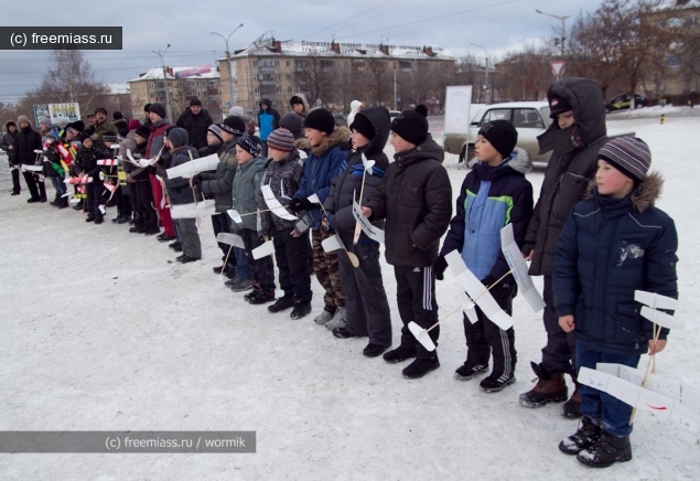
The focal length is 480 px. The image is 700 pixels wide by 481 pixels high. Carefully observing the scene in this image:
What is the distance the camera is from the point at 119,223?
968 cm

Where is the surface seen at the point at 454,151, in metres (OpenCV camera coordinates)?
(3.08, -2.61, 14.17)

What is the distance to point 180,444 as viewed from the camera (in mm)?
3004

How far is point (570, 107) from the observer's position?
9.30ft

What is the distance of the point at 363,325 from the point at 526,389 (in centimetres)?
149

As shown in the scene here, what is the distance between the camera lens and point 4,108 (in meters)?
70.9

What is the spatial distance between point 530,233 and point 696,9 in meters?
53.3

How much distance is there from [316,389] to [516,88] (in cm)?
5865

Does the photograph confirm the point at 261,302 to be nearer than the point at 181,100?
Yes

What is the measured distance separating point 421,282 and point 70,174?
394 inches

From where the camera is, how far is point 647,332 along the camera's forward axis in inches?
95.9

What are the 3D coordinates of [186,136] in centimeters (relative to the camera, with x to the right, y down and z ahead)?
(-236, -151, 698)

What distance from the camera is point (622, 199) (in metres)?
2.37

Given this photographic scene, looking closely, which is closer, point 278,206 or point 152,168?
point 278,206

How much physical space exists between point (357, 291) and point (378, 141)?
130 cm

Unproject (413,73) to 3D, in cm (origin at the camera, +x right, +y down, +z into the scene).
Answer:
(954, -2491, 7188)

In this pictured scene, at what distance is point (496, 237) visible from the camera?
10.3 ft

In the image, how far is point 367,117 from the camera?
386 cm

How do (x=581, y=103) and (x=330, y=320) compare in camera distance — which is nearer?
(x=581, y=103)

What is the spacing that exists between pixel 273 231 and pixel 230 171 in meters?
1.17

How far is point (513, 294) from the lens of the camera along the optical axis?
10.7ft

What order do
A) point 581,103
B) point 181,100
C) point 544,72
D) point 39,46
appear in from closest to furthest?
point 581,103, point 39,46, point 544,72, point 181,100

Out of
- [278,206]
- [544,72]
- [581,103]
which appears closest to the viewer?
[581,103]
